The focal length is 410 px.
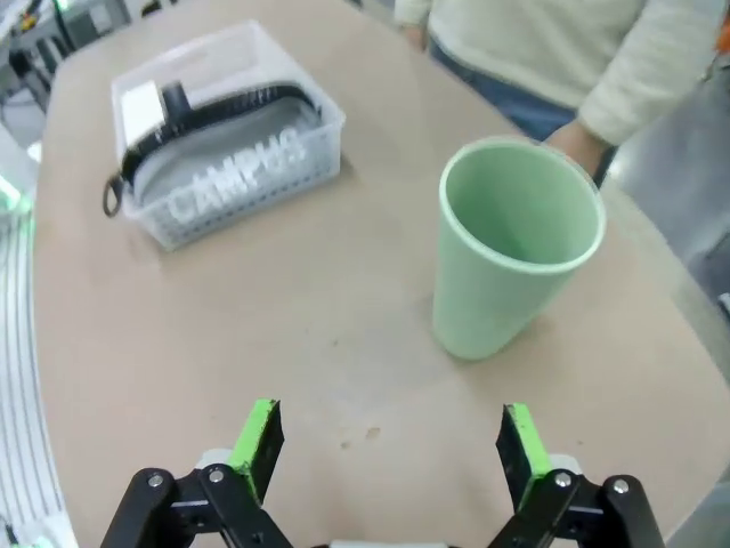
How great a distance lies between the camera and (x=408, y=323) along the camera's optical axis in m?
0.333

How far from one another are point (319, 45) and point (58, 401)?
584mm

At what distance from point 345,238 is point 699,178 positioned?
185.5cm

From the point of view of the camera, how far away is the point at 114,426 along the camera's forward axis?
295 mm

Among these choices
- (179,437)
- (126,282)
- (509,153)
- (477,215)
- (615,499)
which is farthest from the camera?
(126,282)

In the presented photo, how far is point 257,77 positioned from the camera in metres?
0.518

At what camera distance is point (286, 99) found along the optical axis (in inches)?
14.09

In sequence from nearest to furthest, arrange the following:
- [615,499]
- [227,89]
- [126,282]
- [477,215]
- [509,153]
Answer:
[615,499] → [509,153] → [477,215] → [126,282] → [227,89]

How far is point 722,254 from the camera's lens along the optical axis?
1.188m

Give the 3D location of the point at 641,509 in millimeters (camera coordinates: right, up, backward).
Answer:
(66, -54, -72)

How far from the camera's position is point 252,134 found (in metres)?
0.359

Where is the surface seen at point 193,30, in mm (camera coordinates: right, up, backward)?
(-327, 477, -633)

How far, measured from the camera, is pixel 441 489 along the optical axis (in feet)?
0.878

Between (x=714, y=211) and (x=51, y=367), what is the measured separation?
2.063 meters

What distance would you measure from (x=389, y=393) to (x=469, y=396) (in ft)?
0.201

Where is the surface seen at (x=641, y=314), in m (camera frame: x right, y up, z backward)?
(0.257, -0.030, -0.325)

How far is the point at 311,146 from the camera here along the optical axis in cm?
36.0

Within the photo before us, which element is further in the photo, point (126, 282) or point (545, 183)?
point (126, 282)

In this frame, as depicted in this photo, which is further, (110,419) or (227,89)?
(227,89)

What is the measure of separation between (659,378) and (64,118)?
89.0cm

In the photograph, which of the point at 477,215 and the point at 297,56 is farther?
the point at 297,56

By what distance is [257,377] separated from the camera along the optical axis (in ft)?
1.034

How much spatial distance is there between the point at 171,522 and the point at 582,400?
1.005ft
